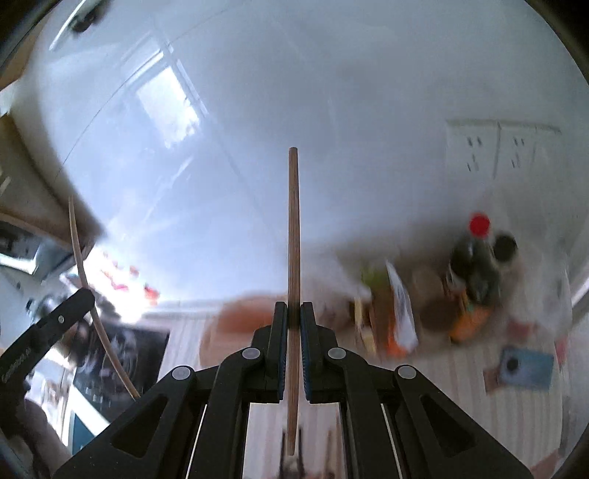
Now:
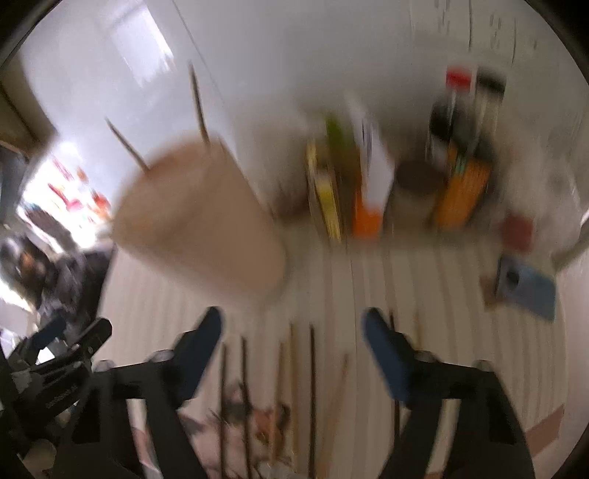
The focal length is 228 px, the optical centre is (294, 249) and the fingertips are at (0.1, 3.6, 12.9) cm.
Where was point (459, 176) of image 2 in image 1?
[468, 314]
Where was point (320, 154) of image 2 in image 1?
[364, 309]
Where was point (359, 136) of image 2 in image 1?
[396, 296]
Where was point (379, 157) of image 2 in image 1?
[409, 317]
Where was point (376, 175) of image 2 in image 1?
[405, 330]
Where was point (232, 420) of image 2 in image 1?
out of view
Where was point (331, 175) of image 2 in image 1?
[372, 326]
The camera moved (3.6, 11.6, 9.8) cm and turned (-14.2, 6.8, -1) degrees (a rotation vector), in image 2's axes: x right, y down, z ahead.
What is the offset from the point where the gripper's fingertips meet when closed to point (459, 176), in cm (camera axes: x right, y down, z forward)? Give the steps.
Same point in image 1: (468, 314)
Lens distortion: too large to triangulate
Depth ≈ 20.1 cm
Right of the camera ≈ 19.0 cm
Down from the camera ≈ -8.4 cm
Offset = (right, down, depth) − fingertips = (19.0, -8.4, 20.1) − (0.1, 3.6, 12.9) = (18.9, -12.0, 7.2) cm
Is that point where the fingertips would close? no
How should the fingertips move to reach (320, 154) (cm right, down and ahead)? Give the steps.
Same point in image 1: (364, 309)
Lens distortion: too large to triangulate
Depth ≈ 24.5 cm
Right of the camera ≈ 3.0 cm
Down from the camera ≈ -10.9 cm
Offset = (right, down, depth) − fingertips = (3.0, -10.9, 24.5) − (0.1, 3.6, 12.9) = (2.9, -14.5, 11.6) cm
Is that point where the fingertips would close? no
